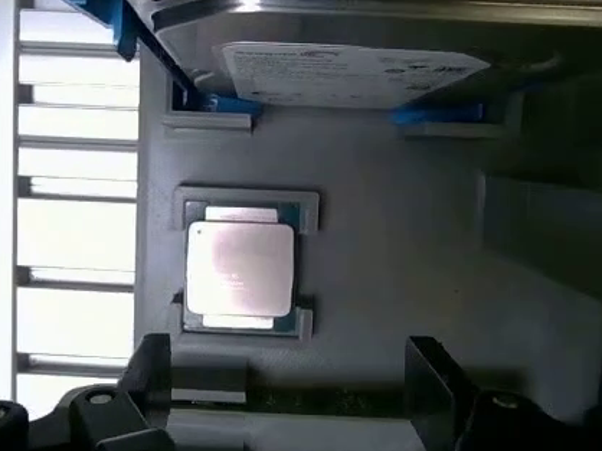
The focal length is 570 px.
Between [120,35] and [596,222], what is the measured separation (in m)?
0.131

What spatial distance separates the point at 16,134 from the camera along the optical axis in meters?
0.233

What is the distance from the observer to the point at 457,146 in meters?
0.239

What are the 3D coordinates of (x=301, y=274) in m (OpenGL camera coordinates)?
(0.000, -0.020, -0.243)

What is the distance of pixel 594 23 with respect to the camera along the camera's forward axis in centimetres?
9.2

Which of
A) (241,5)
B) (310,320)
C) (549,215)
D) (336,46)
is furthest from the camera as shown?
(310,320)

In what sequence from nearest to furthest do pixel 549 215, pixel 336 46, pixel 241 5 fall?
pixel 241 5, pixel 336 46, pixel 549 215

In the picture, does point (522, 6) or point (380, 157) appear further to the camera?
point (380, 157)

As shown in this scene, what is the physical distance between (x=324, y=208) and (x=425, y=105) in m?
0.059

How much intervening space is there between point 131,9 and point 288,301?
14.9cm

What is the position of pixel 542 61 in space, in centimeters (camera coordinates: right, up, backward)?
(5.0, 3.5, -12.2)

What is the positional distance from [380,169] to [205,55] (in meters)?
0.127

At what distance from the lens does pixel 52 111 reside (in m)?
0.232

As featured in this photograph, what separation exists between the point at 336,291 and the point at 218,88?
0.346 feet

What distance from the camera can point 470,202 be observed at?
0.796 feet

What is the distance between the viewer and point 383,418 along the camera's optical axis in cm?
22.9

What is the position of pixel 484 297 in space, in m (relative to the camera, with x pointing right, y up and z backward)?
(0.076, -0.030, -0.249)

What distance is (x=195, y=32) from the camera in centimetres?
10.2

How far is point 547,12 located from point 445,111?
0.418 ft

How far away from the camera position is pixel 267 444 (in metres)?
0.249

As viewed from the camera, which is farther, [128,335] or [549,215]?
[128,335]

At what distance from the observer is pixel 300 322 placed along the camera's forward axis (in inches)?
9.27
